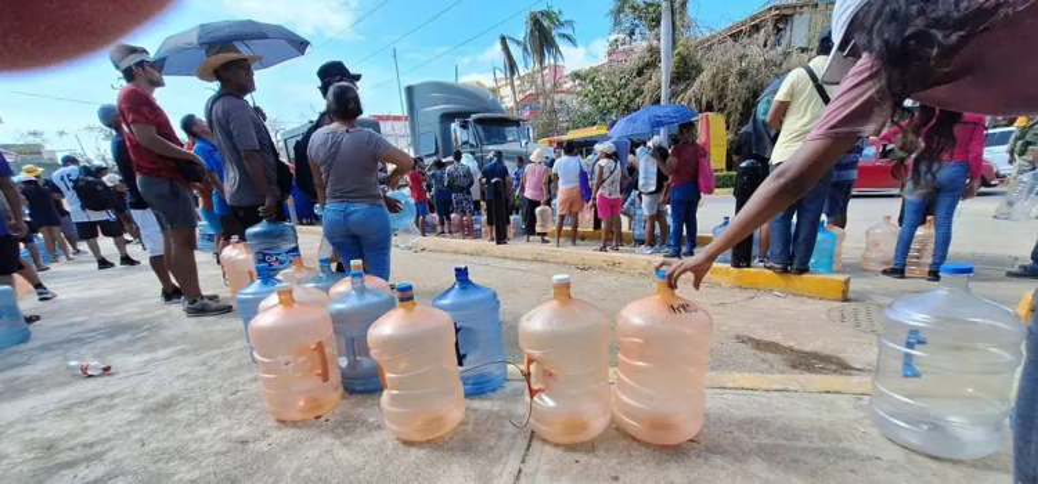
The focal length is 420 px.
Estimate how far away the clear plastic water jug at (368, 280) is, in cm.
251.6
